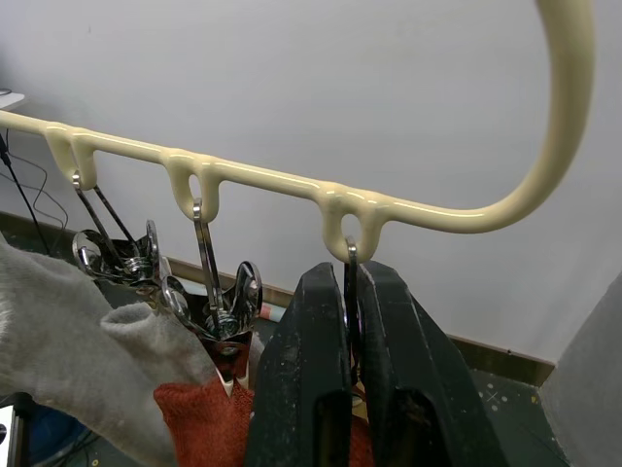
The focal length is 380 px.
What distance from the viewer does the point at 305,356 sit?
0.065 m

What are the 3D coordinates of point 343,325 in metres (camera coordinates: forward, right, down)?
(0.071, 0.006, 0.018)

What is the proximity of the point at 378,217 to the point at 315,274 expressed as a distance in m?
0.020

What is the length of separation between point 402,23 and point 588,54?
682mm

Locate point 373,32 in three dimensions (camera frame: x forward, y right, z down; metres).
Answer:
(0.678, 0.111, -0.358)

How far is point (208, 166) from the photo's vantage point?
0.107 meters

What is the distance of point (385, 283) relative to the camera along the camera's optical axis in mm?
81

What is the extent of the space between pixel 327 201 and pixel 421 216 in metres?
0.022

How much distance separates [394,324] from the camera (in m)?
0.071

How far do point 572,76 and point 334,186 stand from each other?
0.053 meters

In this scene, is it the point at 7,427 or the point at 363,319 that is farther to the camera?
the point at 7,427

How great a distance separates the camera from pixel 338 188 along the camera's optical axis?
3.68 inches

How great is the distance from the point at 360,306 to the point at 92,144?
0.308ft

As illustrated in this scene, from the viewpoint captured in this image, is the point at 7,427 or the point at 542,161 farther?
the point at 7,427

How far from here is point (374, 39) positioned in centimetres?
68.2

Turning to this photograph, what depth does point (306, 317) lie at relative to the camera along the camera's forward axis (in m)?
0.072

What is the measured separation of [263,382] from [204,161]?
0.067 m

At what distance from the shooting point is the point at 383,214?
0.090m

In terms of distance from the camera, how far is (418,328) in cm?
7.1

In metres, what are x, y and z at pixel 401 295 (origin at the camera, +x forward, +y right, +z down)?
(0.078, 0.019, 0.013)
